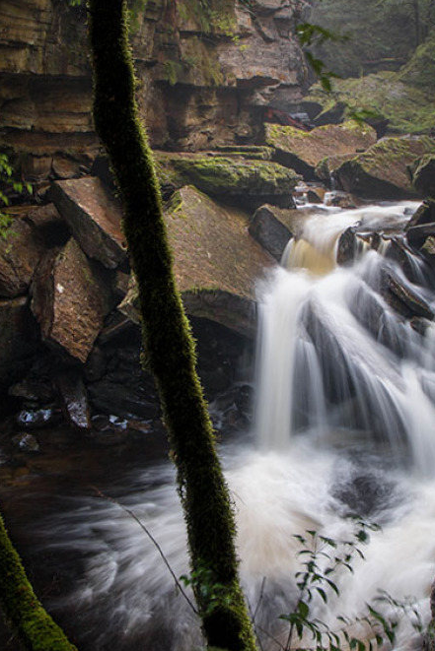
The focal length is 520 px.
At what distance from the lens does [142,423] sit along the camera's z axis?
966cm

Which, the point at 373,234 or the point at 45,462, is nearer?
the point at 45,462

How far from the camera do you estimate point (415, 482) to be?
789 cm

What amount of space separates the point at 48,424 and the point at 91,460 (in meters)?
1.29

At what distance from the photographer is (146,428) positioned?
953 centimetres

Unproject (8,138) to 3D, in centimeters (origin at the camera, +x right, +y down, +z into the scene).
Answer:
(-428, -387, 1028)

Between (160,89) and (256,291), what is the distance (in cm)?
697

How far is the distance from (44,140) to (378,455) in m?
9.03

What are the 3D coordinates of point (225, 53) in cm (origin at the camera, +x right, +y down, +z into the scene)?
(24, -814, 1454)

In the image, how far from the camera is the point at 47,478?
8.05m

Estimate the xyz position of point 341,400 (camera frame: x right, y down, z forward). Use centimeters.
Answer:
(223, 128, 949)

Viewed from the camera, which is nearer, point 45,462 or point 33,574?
point 33,574

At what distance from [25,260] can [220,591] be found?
9.22m

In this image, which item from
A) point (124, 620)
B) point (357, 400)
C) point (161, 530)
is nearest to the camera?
point (124, 620)

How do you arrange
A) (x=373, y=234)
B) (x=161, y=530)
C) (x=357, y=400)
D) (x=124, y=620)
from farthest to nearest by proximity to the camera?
(x=373, y=234) → (x=357, y=400) → (x=161, y=530) → (x=124, y=620)

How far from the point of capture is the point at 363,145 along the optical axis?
57.0ft

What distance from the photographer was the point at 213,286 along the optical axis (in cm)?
925

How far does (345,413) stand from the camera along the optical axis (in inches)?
370

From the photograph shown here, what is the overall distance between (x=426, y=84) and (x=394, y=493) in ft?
59.4

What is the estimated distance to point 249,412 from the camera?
32.5 feet

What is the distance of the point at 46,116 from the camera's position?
35.2 feet

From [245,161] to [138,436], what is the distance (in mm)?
7209

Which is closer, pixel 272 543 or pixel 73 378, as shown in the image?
pixel 272 543
